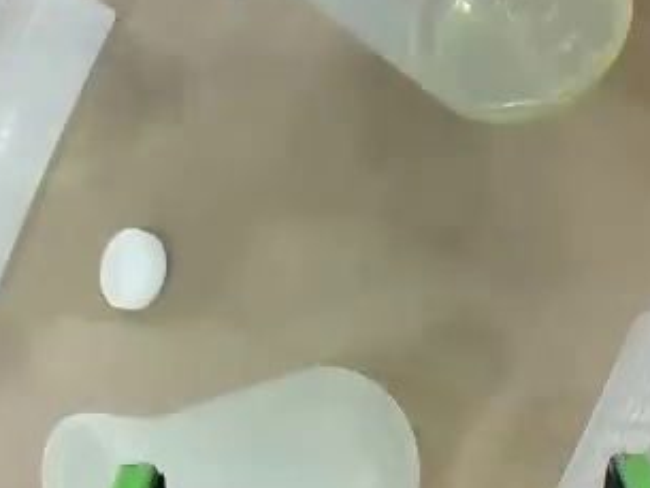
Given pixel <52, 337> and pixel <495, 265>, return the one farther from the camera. pixel <52, 337>
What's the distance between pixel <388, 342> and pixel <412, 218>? 0.06 m
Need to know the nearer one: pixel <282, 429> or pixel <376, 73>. pixel <282, 429>
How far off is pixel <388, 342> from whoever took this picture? 0.39 m
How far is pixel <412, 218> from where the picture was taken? 0.39 m
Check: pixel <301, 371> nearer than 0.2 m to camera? nope
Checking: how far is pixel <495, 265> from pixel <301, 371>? 0.11 m
